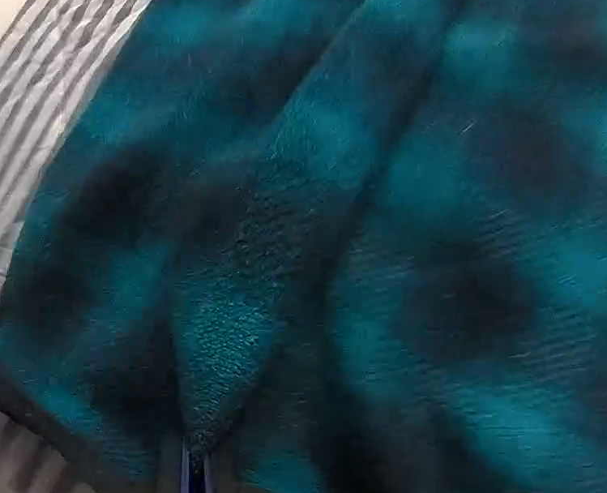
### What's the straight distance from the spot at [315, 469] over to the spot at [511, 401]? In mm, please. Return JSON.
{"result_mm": 62}

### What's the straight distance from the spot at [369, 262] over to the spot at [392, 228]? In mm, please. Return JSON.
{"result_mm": 13}

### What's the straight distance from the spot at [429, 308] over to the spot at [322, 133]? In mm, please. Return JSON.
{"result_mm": 62}

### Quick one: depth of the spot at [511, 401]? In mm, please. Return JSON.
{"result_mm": 127}

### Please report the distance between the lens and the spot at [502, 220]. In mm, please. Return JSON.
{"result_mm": 144}

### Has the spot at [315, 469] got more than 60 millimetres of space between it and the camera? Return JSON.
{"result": true}

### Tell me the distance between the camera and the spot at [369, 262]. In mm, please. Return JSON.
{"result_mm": 155}

